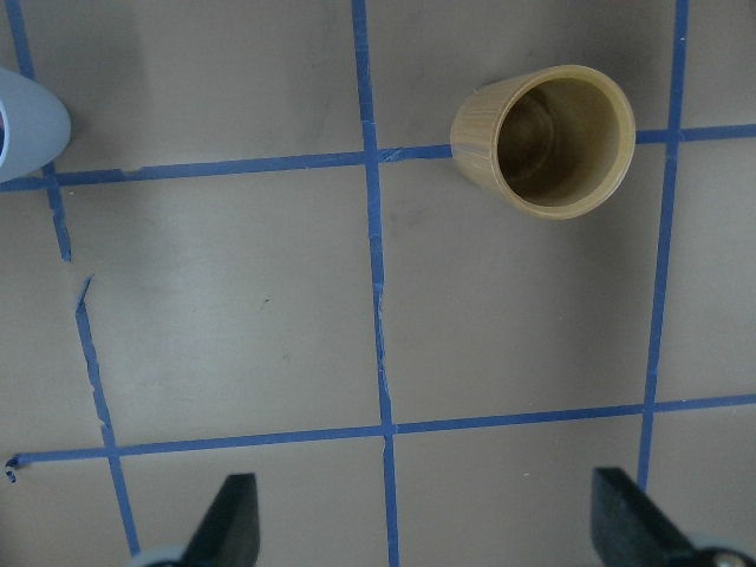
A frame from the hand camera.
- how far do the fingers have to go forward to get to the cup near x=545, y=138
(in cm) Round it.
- Around 27 cm forward.
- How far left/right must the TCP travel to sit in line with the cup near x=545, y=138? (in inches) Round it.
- Roughly 4 in right for the cup near x=545, y=138.
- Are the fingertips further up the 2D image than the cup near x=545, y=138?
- No.
